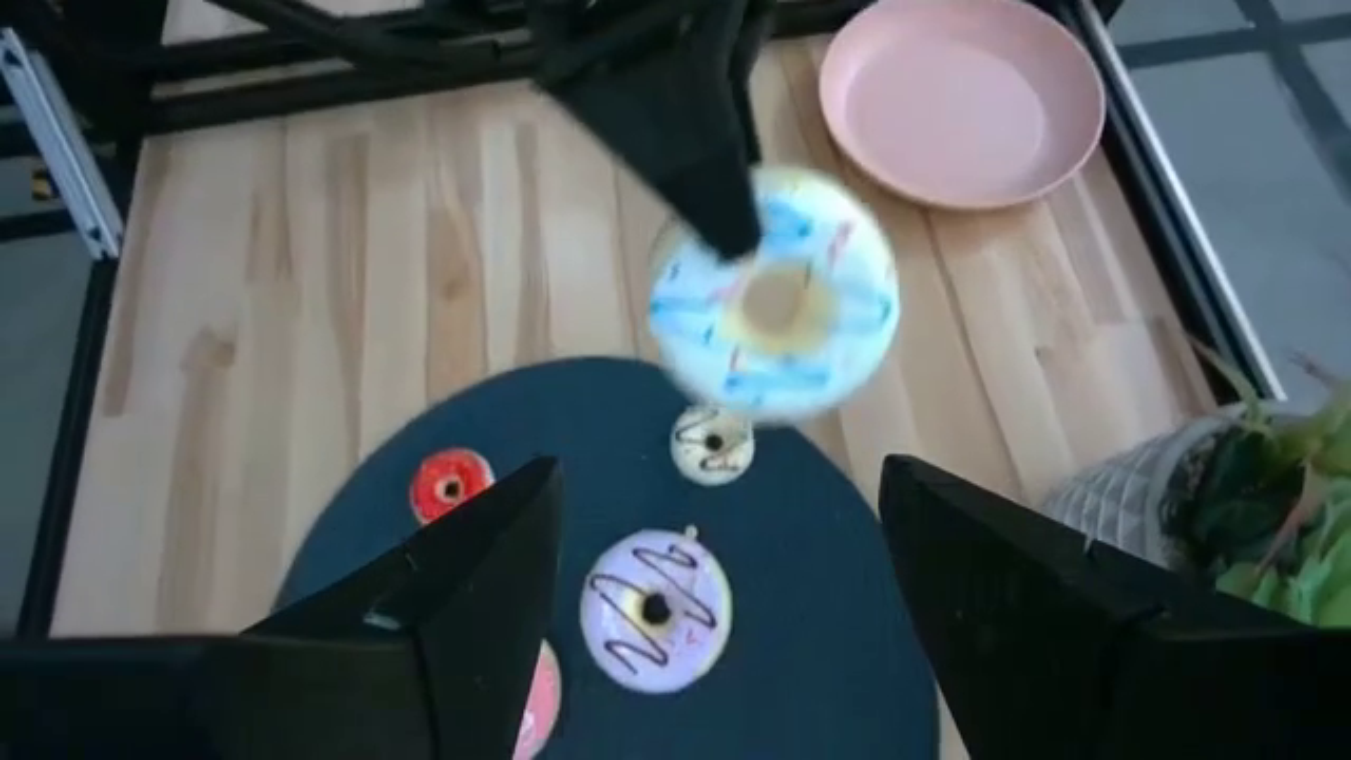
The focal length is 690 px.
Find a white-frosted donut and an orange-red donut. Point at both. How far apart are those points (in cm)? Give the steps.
White-frosted donut: at (710, 433), depth ≈ 41.3 cm
Orange-red donut: at (452, 476), depth ≈ 41.0 cm
Gap across the image ≈ 15.6 cm
Depth gap = 41.3 − 41.0 = 0.3 cm
Distance = √(gap across the image² + depth gap²) = √(15.6² + 0.3²) = 15.6 cm
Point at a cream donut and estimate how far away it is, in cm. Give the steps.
Pixel: (655, 592)
Edge pixels: (656, 530), (656, 691)
Span in the image = 691 − 530 = 161 px
Real span ≈ 8.2 cm
Depth = focal length × real span / span in the image = 690 × 8.2 / 161 = 35.1 cm
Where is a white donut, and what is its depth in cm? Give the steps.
Pixel: (771, 324)
Edge pixels: (671, 370), (880, 231)
Span in the image = √((880 − 671)² + (370 − 231)²) = 251 px
Real span ≈ 7.9 cm
Depth = focal length × real span / span in the image = 690 × 7.9 / 251 = 21.7 cm
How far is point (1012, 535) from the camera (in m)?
0.076
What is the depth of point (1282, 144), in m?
1.468
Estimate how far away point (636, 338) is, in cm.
45.5
